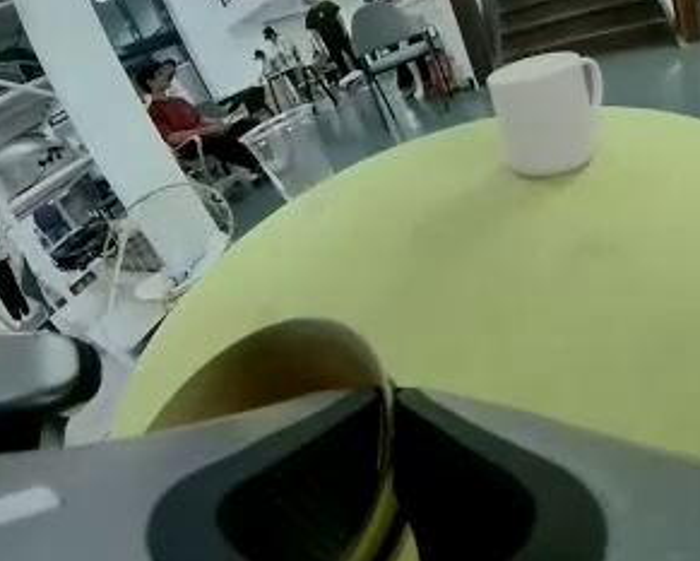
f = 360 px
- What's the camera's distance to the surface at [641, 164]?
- 0.233 m.
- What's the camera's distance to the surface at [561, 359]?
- 0.168 m.
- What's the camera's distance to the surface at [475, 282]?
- 0.238 m.
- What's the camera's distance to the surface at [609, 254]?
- 0.196 m.
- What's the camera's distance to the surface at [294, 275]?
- 0.351 m.
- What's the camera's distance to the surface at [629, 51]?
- 1.508 m.
